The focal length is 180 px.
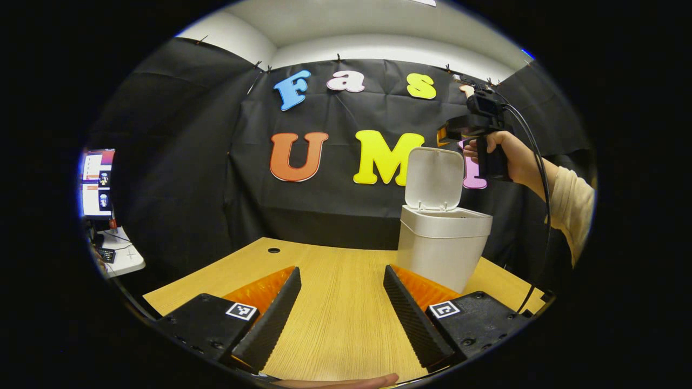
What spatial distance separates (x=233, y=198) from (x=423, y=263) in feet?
2.792

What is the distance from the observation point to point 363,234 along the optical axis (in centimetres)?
74.1

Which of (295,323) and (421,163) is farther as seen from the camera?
(421,163)

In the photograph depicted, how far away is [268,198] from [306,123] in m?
0.442

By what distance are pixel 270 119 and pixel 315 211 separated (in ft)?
1.919

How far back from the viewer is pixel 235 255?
19.23 inches

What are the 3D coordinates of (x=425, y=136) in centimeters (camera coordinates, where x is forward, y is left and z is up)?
(71.8, -39.1, 33.9)

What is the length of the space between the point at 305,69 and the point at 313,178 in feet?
2.492

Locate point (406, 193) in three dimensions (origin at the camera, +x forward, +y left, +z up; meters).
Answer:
(0.434, -0.166, 0.016)

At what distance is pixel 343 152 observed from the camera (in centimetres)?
75.1

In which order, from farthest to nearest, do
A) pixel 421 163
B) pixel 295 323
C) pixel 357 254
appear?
1. pixel 357 254
2. pixel 421 163
3. pixel 295 323

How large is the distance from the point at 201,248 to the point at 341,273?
68.9 centimetres

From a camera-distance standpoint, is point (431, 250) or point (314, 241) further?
point (314, 241)

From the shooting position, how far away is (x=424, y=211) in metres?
0.419

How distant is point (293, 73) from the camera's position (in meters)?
0.722

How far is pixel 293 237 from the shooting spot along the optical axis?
30.06 inches

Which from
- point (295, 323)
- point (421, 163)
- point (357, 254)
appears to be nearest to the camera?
point (295, 323)

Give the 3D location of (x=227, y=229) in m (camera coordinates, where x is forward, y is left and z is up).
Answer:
(0.754, 0.618, -0.186)

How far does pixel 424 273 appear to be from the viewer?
0.280m

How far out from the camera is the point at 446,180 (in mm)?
409

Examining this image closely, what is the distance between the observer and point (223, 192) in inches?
28.38

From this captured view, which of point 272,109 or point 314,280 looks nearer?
point 314,280

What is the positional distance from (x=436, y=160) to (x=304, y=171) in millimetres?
548
